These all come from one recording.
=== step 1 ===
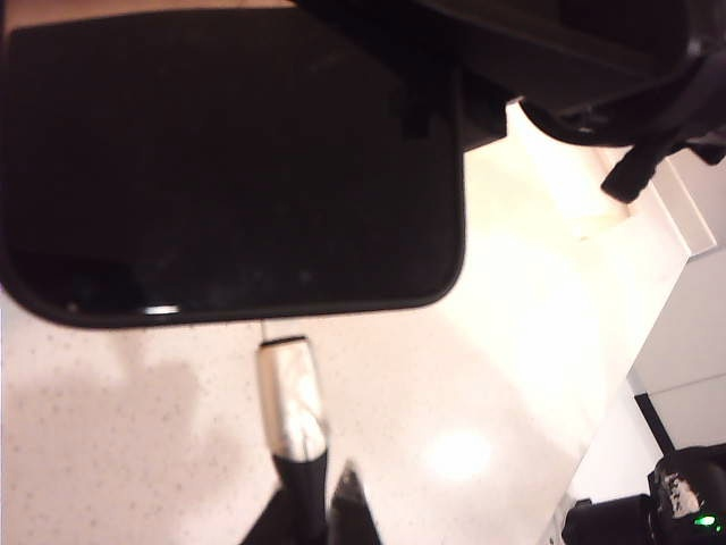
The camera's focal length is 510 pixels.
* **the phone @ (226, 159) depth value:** 8 centimeters
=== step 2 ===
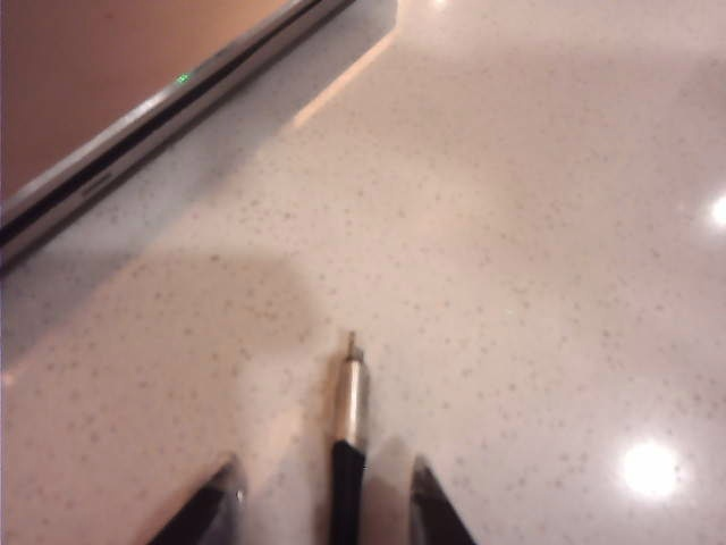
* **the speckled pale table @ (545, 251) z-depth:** 15 centimeters
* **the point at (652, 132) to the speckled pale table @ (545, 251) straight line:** 7 centimeters
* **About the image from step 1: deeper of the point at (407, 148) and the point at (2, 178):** the point at (407, 148)
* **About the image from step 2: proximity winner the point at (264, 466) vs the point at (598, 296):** the point at (264, 466)
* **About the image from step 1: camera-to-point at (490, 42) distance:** 9 centimeters
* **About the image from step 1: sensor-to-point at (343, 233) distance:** 9 centimeters
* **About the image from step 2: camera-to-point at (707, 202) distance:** 17 centimeters
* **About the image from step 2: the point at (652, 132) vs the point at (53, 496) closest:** the point at (53, 496)
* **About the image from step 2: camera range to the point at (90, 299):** 13 centimeters
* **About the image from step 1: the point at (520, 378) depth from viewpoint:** 34 centimeters
